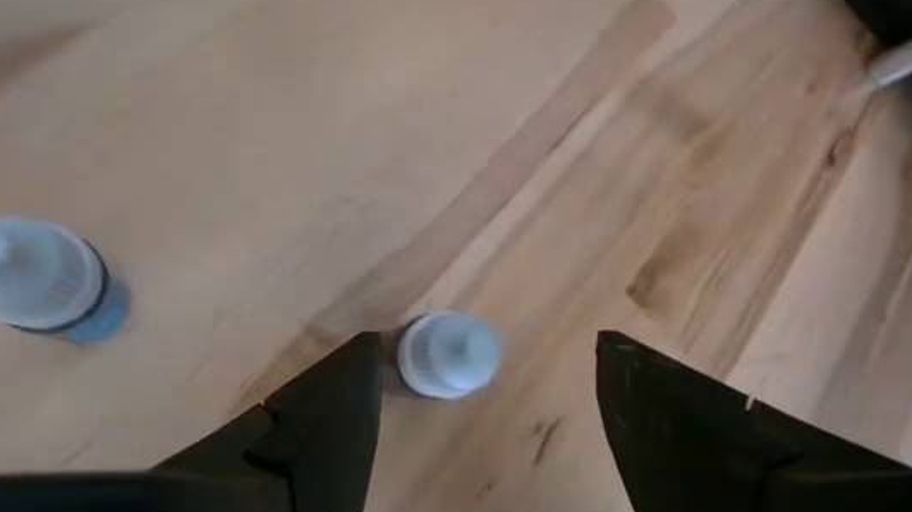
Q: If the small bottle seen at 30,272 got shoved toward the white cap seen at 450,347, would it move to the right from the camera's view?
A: Yes
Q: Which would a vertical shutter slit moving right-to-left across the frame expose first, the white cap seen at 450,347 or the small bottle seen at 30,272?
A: The white cap
